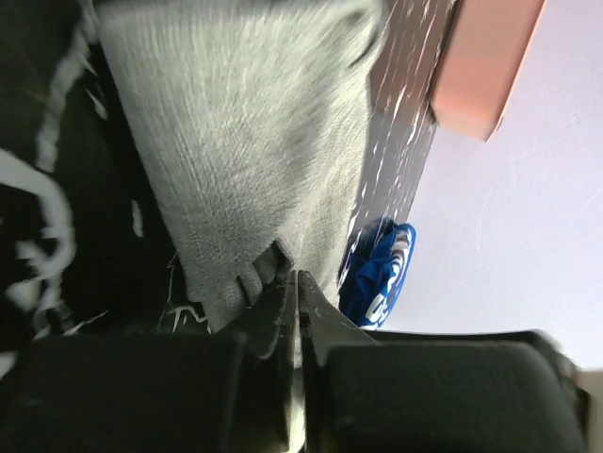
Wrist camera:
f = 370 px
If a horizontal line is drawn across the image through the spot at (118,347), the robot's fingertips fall above it.
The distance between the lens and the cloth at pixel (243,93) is 10 cm.
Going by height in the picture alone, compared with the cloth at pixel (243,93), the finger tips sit lower.
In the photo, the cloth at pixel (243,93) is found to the left of the gripper.
